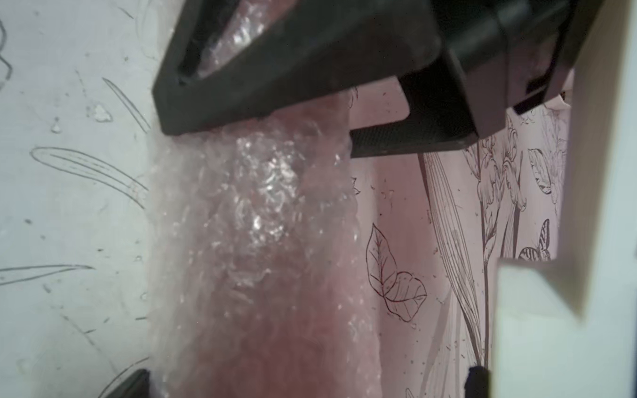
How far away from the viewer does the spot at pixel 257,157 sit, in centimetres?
Estimated at 9.3 cm.

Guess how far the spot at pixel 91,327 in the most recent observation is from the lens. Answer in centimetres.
10.4 cm.

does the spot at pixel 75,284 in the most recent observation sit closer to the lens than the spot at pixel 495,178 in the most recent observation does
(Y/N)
Y

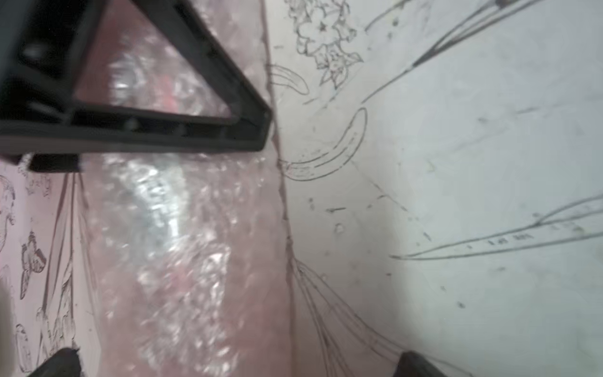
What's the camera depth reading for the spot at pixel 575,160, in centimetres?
I'd say 9.8 cm.

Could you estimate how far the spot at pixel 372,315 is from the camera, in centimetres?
Estimated at 12.2 cm.

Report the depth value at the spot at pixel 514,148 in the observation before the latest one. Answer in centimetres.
I'd estimate 33.4 cm.

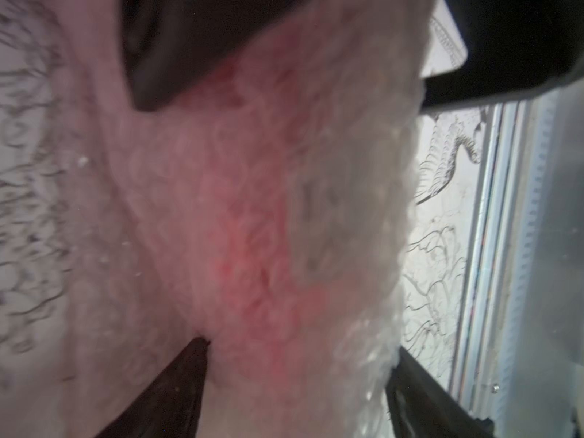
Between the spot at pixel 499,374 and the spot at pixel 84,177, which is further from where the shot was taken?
It's the spot at pixel 499,374.

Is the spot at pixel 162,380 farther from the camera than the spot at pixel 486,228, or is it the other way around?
That would be the spot at pixel 486,228.

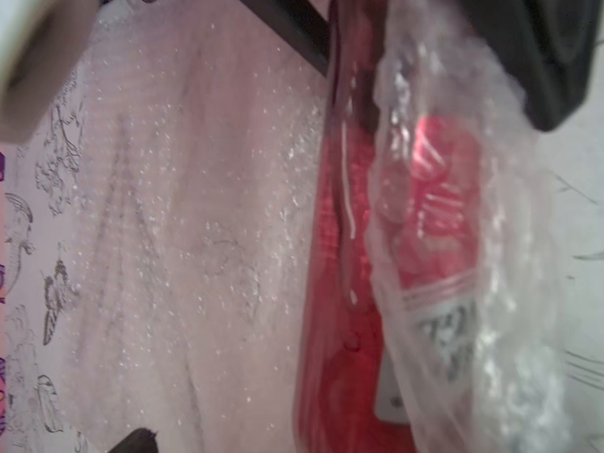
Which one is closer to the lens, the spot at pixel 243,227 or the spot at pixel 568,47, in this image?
The spot at pixel 568,47 is closer.

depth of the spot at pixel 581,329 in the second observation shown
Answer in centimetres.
Roughly 9.6 cm.

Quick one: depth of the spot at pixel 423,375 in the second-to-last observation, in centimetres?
It's about 7.2 cm away.

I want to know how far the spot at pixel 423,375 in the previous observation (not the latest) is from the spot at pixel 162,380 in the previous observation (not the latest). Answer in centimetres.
Roughly 7.4 cm in a straight line.

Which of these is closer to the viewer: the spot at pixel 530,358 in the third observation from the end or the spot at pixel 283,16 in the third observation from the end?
I'd say the spot at pixel 530,358 in the third observation from the end.

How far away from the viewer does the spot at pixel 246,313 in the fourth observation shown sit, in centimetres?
That's 18.6 cm.

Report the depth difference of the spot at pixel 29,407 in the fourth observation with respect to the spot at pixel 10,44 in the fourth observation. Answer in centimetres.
It's 31.5 cm farther away.

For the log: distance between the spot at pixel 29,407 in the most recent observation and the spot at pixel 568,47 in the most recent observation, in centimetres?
Roughly 49.1 cm.

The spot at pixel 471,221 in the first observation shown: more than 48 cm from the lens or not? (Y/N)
N

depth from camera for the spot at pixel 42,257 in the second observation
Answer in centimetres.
The camera is 29.4 cm from the spot at pixel 42,257 in the second observation.

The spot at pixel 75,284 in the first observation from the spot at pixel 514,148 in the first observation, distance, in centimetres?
About 37.4 cm apart.

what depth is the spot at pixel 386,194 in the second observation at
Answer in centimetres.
Somewhere near 12.1 cm.

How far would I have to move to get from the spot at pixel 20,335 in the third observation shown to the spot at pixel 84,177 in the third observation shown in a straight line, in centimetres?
I'd say 4.7 cm.

